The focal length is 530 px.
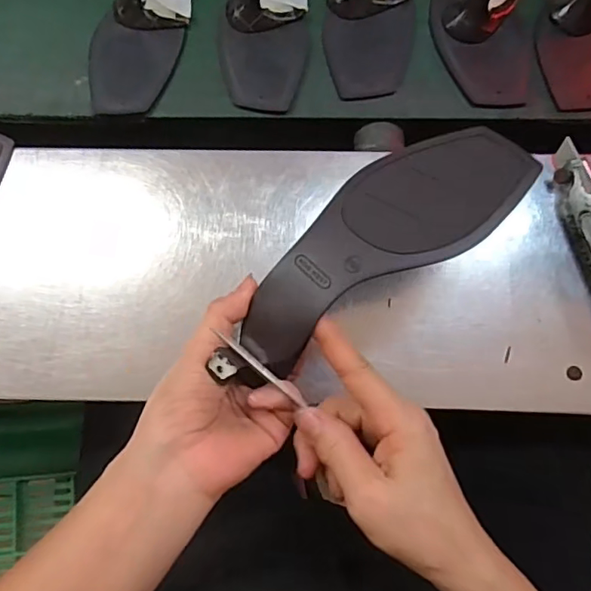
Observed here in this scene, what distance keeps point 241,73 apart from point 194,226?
149 mm

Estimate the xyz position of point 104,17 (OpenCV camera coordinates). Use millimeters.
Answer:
(-172, -250, 456)

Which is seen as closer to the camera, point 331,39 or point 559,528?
point 331,39

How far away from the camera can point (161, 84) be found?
1.471 ft

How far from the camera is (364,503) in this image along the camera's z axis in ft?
0.946

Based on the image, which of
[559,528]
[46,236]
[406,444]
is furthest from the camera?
[559,528]

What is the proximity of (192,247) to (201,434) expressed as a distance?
0.536 ft

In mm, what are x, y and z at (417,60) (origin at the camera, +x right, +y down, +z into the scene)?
(106, -205, 451)

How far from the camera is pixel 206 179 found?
41.6cm

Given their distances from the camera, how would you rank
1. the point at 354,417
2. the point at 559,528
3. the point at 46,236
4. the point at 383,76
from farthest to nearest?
the point at 559,528, the point at 383,76, the point at 46,236, the point at 354,417

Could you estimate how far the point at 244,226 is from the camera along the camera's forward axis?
40.9cm

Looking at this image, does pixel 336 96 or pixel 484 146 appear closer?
pixel 484 146

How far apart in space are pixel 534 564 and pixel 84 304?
45.7 cm

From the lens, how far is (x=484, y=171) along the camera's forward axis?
0.305m

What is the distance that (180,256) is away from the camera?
1.327ft

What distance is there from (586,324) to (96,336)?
0.366m

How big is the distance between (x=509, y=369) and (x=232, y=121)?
293mm

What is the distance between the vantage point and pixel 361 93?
1.465ft

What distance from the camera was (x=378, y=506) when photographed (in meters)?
0.287

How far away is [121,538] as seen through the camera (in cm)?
28.2

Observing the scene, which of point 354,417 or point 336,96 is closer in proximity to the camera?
point 354,417

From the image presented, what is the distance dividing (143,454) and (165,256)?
16.4cm

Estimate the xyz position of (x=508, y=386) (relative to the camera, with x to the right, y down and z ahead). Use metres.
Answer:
(0.155, 0.065, 0.397)
